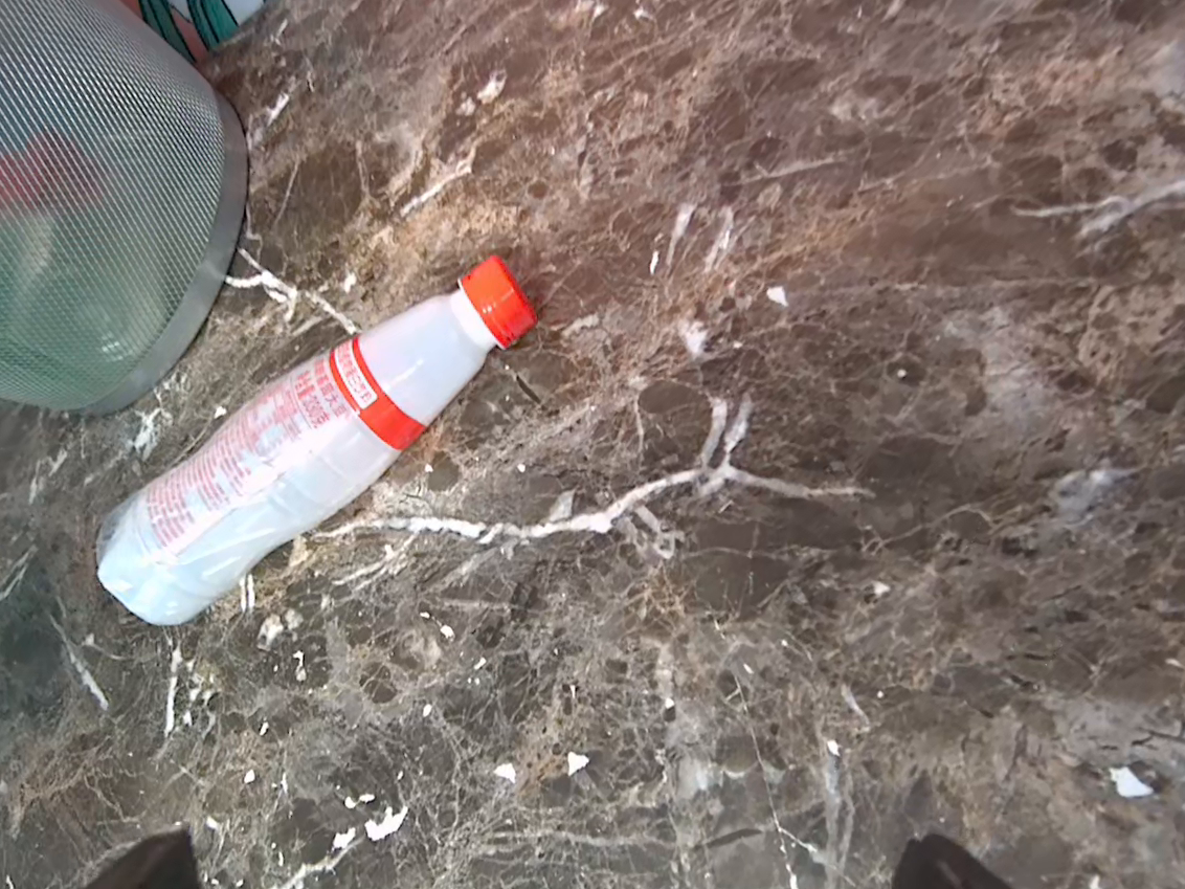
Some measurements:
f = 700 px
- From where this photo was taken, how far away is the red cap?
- Close to 26.7 centimetres.
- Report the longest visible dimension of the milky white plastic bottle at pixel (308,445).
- Roughly 20.0 centimetres at its longest.
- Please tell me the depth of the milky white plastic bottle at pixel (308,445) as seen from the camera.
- The milky white plastic bottle at pixel (308,445) sits about 26.8 centimetres away.
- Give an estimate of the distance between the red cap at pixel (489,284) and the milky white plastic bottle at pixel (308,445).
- Around 9.0 centimetres, point to point.
